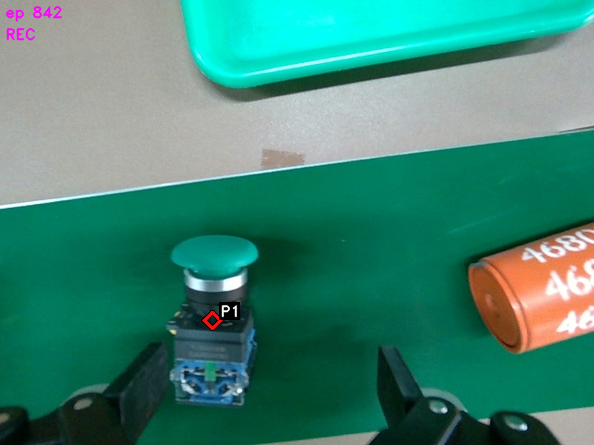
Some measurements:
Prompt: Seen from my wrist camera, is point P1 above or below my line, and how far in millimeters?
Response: 16 millimeters up.

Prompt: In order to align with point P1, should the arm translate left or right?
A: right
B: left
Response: B

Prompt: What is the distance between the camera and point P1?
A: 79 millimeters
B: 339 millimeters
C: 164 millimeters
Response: C

